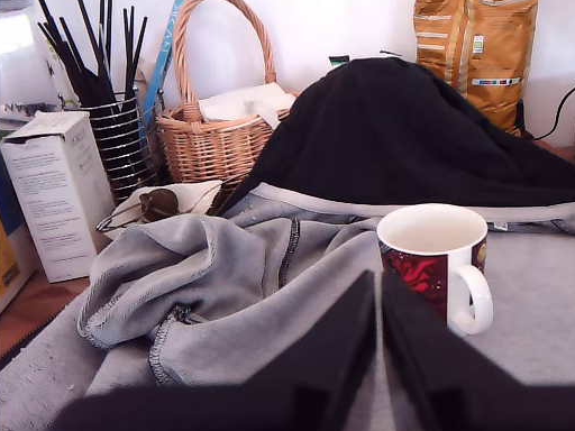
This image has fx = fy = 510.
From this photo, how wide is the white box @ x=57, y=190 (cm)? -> 9.8cm
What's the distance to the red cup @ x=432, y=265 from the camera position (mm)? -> 361mm
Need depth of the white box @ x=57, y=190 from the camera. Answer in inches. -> 19.3in
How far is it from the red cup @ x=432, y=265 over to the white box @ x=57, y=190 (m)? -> 0.367m
